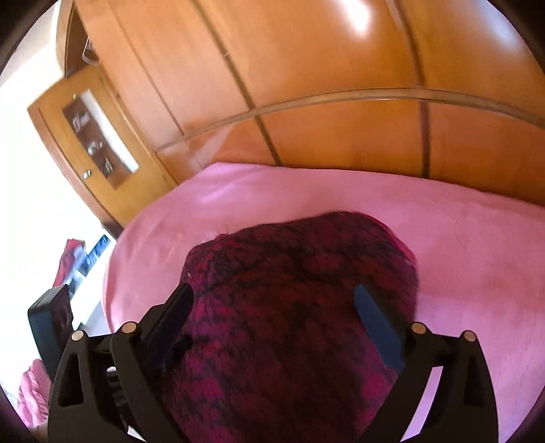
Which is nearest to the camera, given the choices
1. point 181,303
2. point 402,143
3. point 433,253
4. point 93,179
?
point 181,303

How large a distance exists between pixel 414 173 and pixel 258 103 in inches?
14.23

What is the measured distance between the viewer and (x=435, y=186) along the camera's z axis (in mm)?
255

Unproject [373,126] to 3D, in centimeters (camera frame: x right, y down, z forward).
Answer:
(18.2, -18.4, 31.3)

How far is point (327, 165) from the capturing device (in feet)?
1.460

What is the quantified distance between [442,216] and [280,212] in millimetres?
257

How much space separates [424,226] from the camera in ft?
0.721

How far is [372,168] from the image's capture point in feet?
1.241

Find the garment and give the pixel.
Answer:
(300, 290)

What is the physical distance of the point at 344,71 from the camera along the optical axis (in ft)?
0.853

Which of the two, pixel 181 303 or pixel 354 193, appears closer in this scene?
pixel 181 303

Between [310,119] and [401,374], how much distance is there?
42.7 cm

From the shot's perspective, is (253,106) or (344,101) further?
(253,106)

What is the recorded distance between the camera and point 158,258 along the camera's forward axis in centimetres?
41.9

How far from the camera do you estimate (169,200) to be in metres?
0.614

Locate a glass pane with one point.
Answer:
(99, 136)

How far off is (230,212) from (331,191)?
20.2cm

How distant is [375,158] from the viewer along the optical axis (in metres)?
0.358

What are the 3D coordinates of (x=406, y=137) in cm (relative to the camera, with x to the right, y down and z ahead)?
(23.6, -16.2, 28.7)
